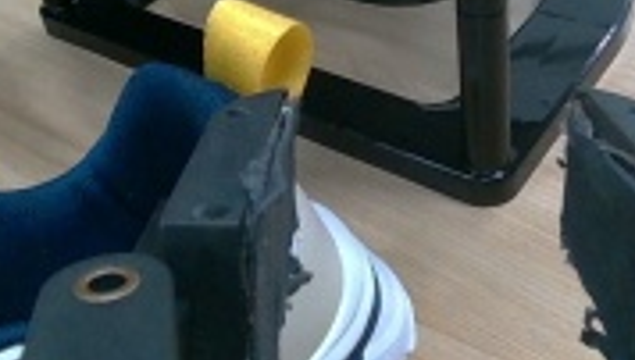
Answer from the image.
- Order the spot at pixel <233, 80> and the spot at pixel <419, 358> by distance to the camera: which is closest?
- the spot at pixel <233, 80>
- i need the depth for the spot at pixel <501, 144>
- approx. 26.2cm
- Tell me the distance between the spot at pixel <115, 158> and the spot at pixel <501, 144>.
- approx. 13.1cm
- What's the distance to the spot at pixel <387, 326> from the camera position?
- approx. 21.6cm
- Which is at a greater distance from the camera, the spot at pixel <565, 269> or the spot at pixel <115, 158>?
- the spot at pixel <565, 269>
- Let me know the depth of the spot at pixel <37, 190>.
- approx. 19.5cm
